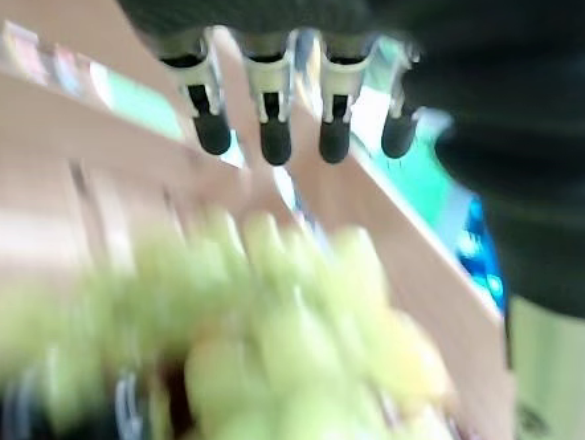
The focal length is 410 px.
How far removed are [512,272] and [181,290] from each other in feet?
0.32

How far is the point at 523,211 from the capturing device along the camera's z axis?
63mm

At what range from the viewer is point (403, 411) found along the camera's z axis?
0.364 feet

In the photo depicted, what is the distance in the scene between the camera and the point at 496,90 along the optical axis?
5.4cm

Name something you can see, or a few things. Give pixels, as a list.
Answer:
- green grapes [285, 375]

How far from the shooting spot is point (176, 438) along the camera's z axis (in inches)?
4.34

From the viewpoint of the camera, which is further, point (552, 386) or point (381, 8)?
point (552, 386)

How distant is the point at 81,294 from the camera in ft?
0.49

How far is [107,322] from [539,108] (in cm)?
13.0

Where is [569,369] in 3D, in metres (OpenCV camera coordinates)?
(0.057, 0.031, 0.080)

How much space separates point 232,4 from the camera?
72 mm

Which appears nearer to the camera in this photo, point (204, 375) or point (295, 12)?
point (295, 12)

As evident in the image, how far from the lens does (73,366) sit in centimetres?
12.7

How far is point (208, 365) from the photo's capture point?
0.11 metres

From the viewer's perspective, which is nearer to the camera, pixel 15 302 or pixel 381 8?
pixel 381 8

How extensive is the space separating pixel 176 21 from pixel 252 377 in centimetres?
8.0

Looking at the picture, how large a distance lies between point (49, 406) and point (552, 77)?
145 mm

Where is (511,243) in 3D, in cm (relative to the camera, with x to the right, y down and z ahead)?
(3.9, 0.4, 7.2)
